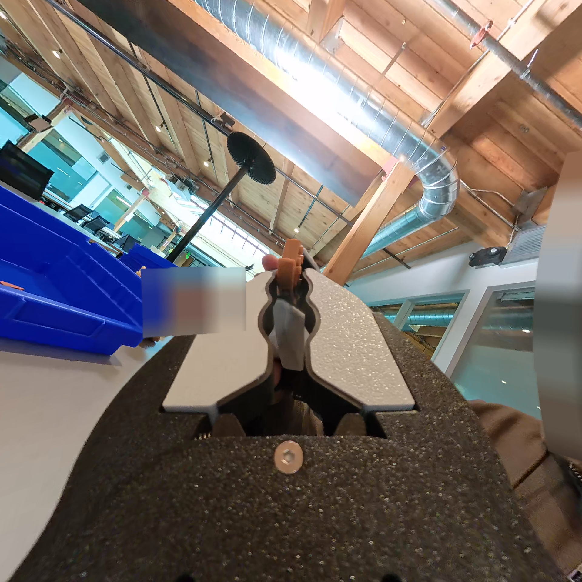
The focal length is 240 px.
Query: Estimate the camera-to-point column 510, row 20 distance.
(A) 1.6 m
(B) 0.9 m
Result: A
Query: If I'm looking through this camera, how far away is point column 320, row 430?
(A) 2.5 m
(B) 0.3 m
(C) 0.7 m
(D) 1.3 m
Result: B
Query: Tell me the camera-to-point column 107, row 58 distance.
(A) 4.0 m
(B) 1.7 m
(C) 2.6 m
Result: A
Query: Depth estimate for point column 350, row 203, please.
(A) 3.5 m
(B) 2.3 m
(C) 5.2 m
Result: B
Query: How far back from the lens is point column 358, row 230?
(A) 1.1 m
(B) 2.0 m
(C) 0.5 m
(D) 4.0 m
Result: B
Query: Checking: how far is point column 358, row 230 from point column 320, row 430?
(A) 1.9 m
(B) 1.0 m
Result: A
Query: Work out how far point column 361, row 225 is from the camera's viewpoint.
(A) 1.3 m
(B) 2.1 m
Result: B
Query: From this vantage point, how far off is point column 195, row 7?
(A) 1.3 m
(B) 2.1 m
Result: B
